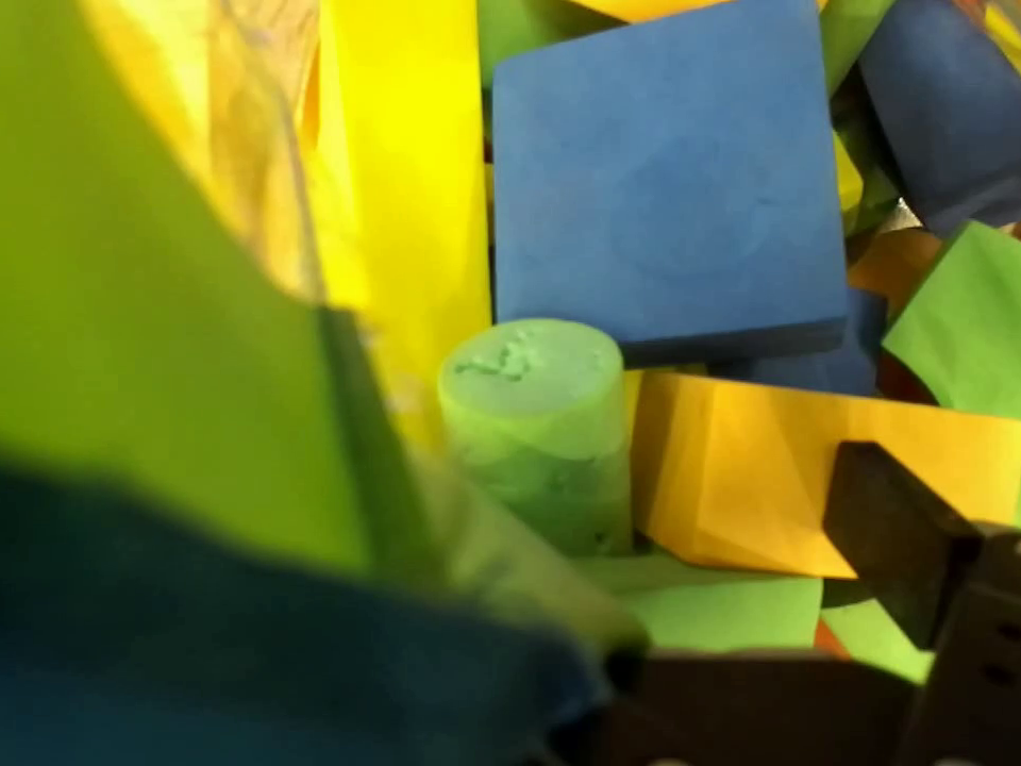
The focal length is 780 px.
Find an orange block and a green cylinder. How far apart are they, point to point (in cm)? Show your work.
Orange block: at (752, 469), depth ≈ 16.1 cm
Green cylinder: at (540, 436), depth ≈ 15.4 cm
Difference across the image ≈ 4.5 cm
Depth difference = 16.1 − 15.4 = 0.7 cm
Distance = √(difference across the image² + depth difference²) = √(4.5² + 0.7²) = 4.6 cm
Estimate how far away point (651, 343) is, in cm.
18.0
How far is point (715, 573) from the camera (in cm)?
15.9
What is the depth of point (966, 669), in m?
0.08
